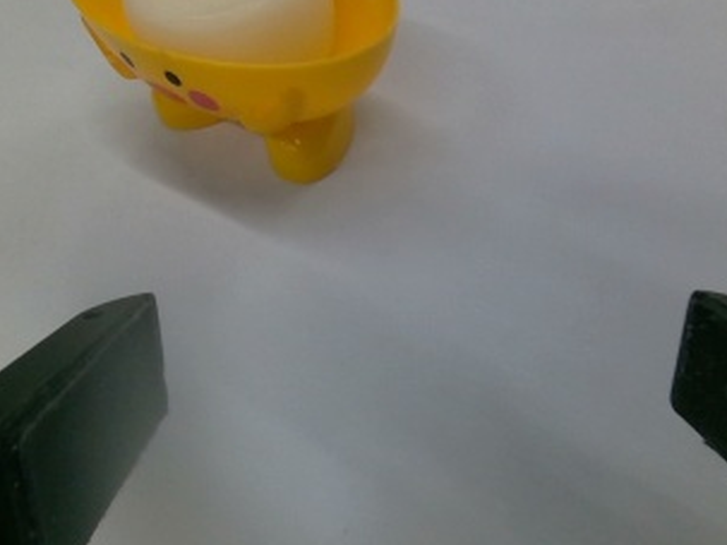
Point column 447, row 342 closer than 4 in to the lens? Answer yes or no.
No.
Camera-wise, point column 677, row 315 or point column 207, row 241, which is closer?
Point column 677, row 315.
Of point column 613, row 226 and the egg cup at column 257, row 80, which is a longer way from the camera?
Point column 613, row 226.
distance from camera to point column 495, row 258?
6.7 in.
